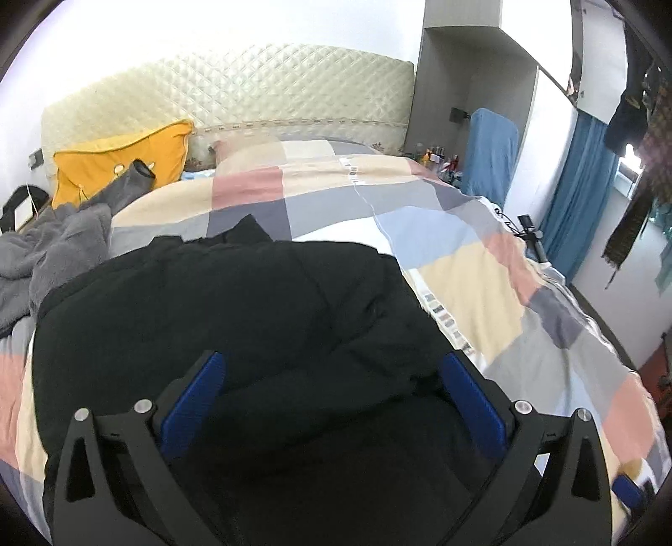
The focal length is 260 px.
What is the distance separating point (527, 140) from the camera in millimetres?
817

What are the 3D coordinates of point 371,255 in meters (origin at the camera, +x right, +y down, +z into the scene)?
(0.035, -0.018, 0.223)

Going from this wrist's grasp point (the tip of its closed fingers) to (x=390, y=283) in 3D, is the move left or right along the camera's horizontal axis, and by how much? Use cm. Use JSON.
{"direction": "right", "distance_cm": 5.1}

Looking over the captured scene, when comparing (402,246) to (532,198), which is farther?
(532,198)

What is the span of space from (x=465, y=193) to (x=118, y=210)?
1.146 m

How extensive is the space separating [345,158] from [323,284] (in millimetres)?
675

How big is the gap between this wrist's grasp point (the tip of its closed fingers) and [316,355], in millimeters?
47

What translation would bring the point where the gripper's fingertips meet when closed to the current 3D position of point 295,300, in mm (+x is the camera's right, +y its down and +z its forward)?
(-25, -18, 46)

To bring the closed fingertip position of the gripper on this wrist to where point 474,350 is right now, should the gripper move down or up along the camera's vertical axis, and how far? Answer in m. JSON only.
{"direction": "down", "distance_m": 0.071}

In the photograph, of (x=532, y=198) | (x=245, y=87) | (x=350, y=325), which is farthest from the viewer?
(x=532, y=198)

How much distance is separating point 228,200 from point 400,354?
53.2 cm

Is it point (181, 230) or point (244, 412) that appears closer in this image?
point (244, 412)

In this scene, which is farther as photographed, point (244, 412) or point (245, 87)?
point (245, 87)

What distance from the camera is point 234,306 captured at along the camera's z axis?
0.162 meters

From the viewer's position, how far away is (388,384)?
16.7 centimetres

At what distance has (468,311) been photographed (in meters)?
0.386

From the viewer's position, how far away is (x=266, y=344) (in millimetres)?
159

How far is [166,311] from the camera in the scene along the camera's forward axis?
0.149 m

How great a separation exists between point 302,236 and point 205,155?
65.1 centimetres

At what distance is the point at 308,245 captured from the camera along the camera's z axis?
215 mm

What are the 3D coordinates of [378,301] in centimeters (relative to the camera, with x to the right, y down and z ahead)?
(3.6, 1.9, 20.0)

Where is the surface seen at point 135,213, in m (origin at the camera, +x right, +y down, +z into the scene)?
(-0.456, -0.145, 0.463)

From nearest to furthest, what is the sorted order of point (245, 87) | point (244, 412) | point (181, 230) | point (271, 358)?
point (244, 412) → point (271, 358) → point (181, 230) → point (245, 87)

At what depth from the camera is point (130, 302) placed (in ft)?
0.469

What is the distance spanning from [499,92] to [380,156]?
83.3 centimetres

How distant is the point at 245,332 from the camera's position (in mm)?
157

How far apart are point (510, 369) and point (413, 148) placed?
116.8 cm
